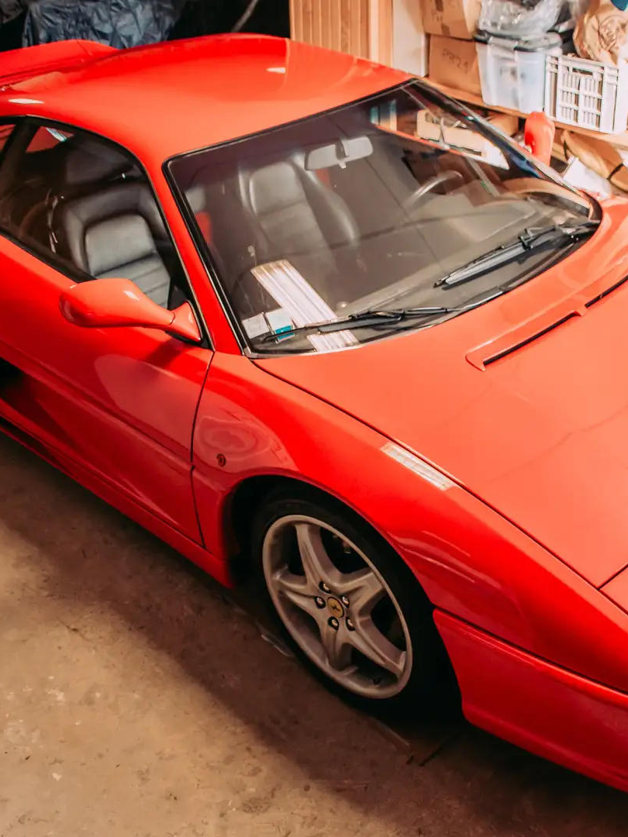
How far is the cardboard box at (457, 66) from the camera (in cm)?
438.3
